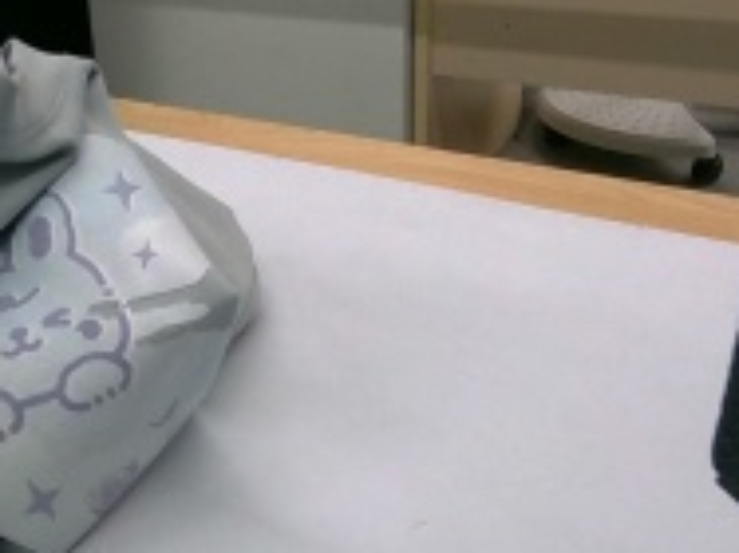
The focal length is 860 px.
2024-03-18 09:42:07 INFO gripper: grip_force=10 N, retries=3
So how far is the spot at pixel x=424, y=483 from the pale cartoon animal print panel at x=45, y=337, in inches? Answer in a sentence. Taking depth into account, the spot at pixel x=424, y=483 and the pale cartoon animal print panel at x=45, y=337 are 5.0 inches apart.
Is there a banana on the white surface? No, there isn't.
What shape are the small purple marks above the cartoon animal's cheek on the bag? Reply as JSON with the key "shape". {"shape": "four-pointed star"}
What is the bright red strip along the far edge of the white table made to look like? It's not red; it's light brown, like wood.
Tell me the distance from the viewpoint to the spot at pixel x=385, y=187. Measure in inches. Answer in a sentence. By my estimate, the spot at pixel x=385, y=187 is 18.5 inches from the camera.
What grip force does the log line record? The log line records a grip force of 10 N.
